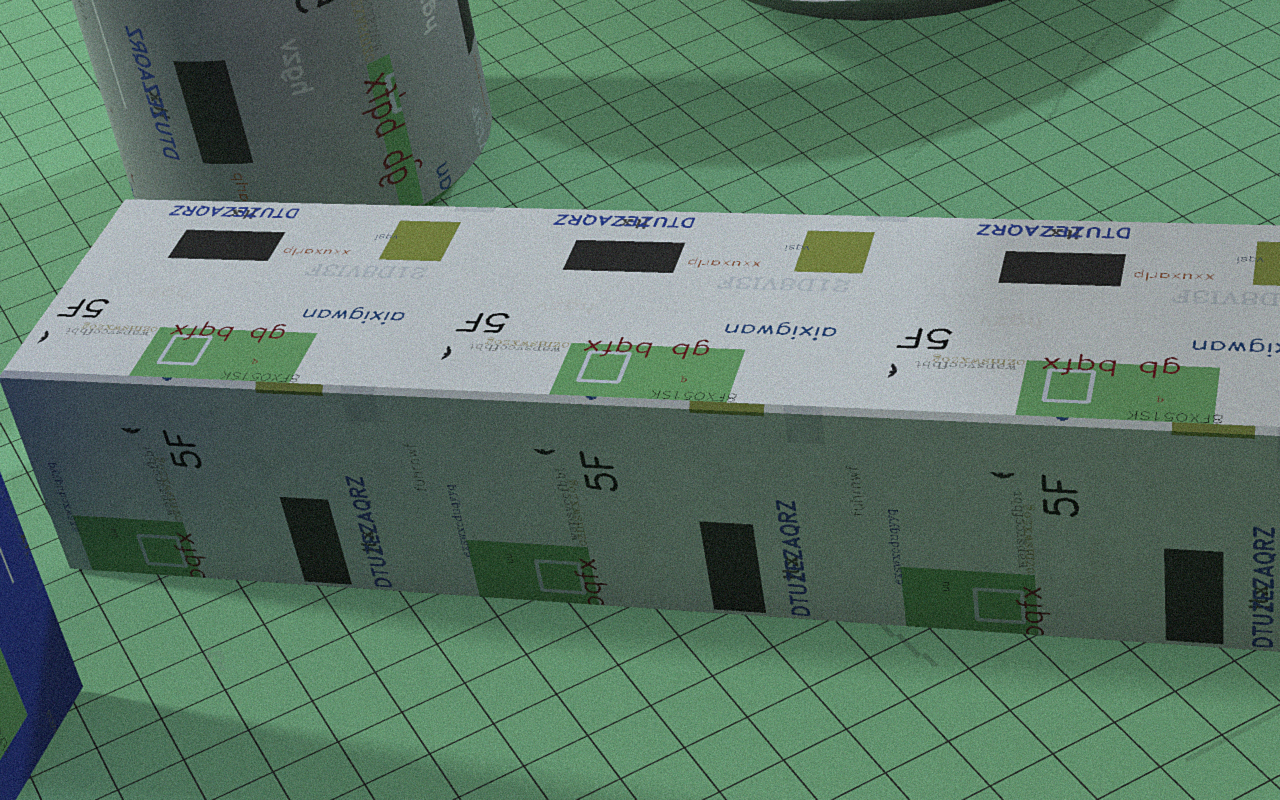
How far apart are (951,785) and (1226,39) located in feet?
0.62

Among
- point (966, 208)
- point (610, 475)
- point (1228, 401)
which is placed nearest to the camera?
point (1228, 401)

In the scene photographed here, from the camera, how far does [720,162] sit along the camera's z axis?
0.45m

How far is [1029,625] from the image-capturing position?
34.0 cm

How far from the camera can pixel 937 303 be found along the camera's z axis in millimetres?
340

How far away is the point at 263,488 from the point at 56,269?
4.36 inches

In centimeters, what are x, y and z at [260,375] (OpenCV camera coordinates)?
(-5.3, -0.3, 35.0)

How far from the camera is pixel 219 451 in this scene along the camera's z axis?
35.8 centimetres

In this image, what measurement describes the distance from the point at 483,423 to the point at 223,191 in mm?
108

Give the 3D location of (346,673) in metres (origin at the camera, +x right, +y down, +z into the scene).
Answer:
(-0.042, 0.039, 0.356)

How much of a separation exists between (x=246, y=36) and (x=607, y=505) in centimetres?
11.5

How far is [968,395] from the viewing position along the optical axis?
32.4 centimetres

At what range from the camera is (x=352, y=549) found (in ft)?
1.19

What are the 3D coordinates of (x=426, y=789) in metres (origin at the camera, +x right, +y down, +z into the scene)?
(-0.029, 0.052, 0.336)

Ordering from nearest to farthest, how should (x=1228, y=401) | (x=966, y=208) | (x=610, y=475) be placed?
(x=1228, y=401) < (x=610, y=475) < (x=966, y=208)

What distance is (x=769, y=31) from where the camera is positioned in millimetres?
483

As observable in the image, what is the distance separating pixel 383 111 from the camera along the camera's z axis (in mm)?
426

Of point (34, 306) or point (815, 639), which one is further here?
point (34, 306)

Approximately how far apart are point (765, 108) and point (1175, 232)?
130mm

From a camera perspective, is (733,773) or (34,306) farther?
(34,306)

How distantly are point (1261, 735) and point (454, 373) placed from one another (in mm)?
117

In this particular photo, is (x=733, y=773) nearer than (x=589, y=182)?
Yes

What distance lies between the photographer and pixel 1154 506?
0.32 meters
